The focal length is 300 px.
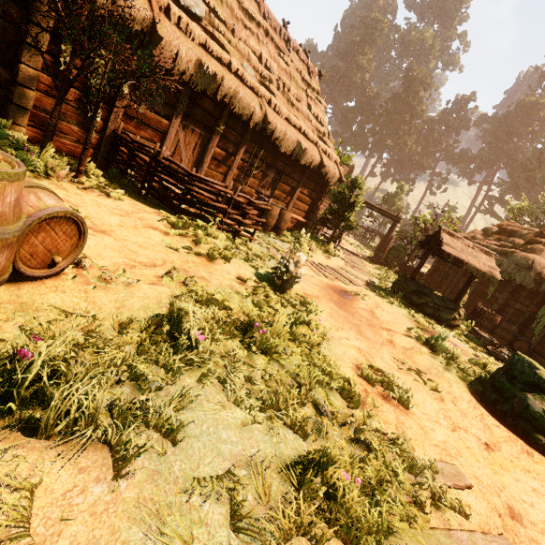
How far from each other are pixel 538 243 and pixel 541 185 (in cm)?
4893

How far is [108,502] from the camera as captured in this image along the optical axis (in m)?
1.34

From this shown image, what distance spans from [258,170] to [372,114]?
5634cm

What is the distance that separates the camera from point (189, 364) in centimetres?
241

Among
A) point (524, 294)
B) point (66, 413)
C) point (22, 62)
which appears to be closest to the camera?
point (66, 413)

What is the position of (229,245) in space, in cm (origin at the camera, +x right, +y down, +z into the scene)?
(-90, -57, 643)

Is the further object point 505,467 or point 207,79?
point 207,79

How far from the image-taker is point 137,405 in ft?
5.71

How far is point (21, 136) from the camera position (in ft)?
19.9

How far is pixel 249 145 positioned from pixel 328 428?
32.4ft

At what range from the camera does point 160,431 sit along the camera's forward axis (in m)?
1.73

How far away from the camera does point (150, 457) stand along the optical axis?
159cm

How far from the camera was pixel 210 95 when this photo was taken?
8.66 meters

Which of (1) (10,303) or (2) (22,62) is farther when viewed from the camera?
(2) (22,62)

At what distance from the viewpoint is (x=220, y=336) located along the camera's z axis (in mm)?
2840

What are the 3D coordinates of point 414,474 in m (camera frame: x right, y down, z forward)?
(1.25, 1.77, 2.63)

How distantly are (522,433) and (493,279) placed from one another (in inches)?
250

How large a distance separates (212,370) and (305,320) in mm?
1704

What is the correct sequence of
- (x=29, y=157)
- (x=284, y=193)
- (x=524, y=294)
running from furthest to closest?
1. (x=524, y=294)
2. (x=284, y=193)
3. (x=29, y=157)

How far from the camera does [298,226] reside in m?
15.3

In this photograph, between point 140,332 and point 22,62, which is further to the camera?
point 22,62

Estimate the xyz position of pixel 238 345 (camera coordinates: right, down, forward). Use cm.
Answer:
(-33, 71, 297)

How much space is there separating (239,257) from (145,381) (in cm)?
439
